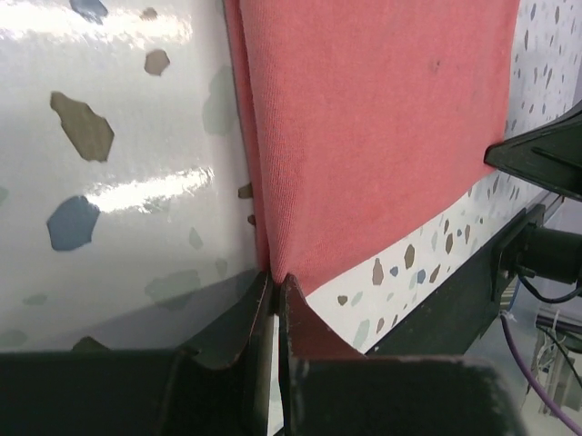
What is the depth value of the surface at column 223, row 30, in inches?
Around 4.5 inches
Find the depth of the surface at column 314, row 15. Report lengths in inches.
Around 5.3 inches
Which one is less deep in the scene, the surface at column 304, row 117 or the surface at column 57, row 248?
The surface at column 57, row 248
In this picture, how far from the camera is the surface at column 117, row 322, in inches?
Around 4.3 inches
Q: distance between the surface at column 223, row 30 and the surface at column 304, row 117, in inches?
Around 1.7 inches
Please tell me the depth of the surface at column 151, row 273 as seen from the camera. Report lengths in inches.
Around 4.5 inches
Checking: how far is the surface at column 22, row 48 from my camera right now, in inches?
Around 3.2 inches
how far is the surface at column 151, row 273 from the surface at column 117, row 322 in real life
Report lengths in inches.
Around 0.7 inches
